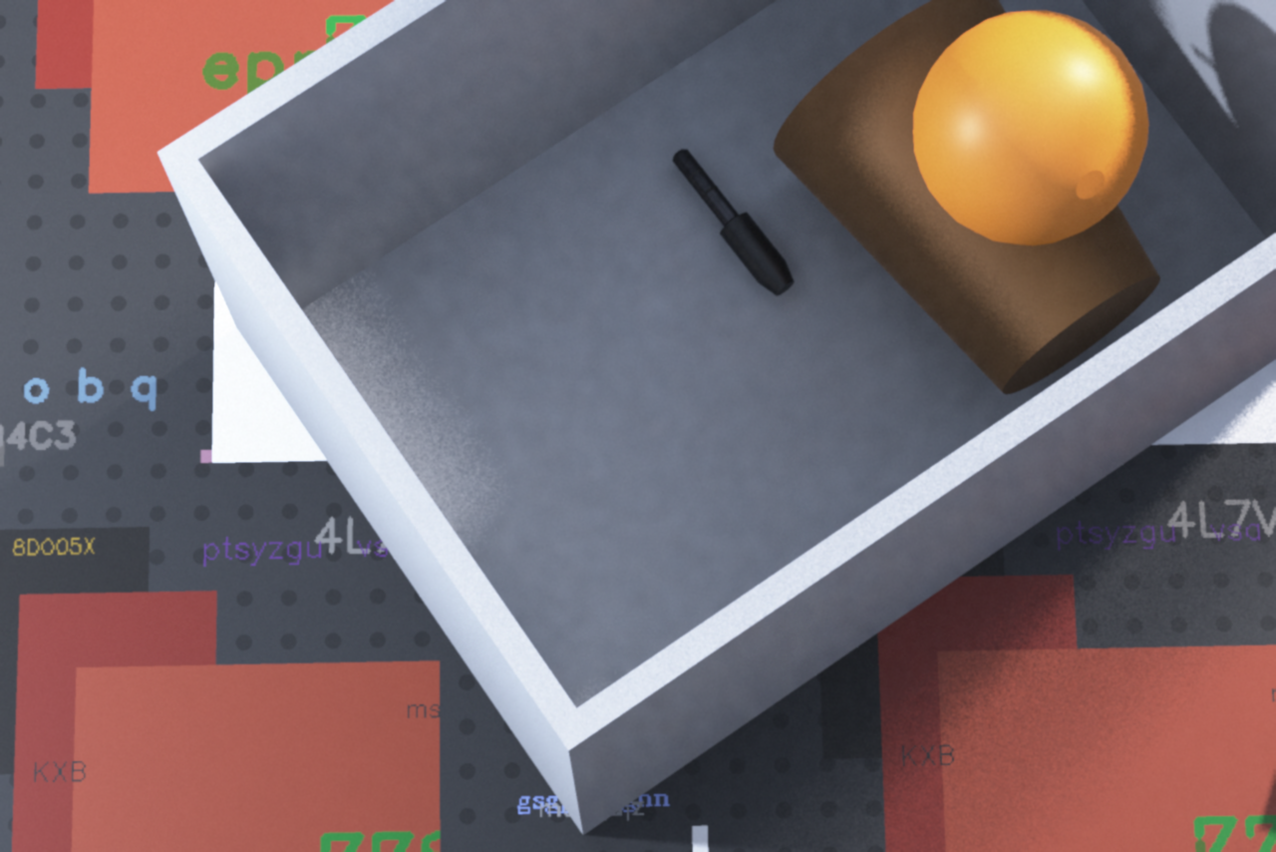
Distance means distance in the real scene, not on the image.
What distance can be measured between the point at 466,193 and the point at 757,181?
95 mm

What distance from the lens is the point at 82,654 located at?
101.8 centimetres

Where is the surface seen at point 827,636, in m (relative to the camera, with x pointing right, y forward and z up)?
(0.056, 0.954, -0.062)

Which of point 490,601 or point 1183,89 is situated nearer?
point 490,601

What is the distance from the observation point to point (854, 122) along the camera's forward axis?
38.58 inches

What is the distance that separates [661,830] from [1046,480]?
16.6 cm

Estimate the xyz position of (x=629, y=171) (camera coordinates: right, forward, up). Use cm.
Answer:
(-0.3, 105.5, 8.3)

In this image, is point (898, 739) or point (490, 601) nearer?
point (490, 601)

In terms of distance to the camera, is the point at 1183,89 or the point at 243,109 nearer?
the point at 243,109

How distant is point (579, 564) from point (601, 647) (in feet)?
0.091

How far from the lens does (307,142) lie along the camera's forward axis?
92.0 centimetres

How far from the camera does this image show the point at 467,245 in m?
1.049

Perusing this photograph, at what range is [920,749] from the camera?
39.73 inches

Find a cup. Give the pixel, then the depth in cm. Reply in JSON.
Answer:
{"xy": [933, 253], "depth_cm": 98.0}

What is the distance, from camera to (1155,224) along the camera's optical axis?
1.049m

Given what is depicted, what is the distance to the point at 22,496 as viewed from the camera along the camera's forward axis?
3.384ft

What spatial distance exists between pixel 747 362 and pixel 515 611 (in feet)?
0.360

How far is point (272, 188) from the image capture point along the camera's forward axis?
93.4 cm
